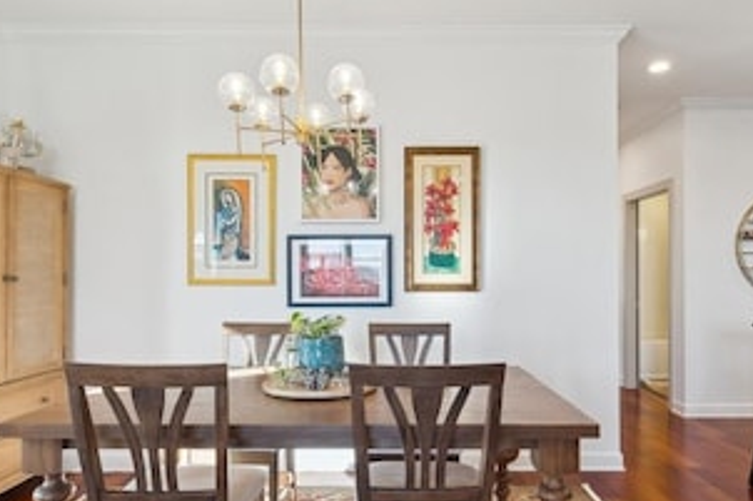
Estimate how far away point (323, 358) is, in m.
2.21
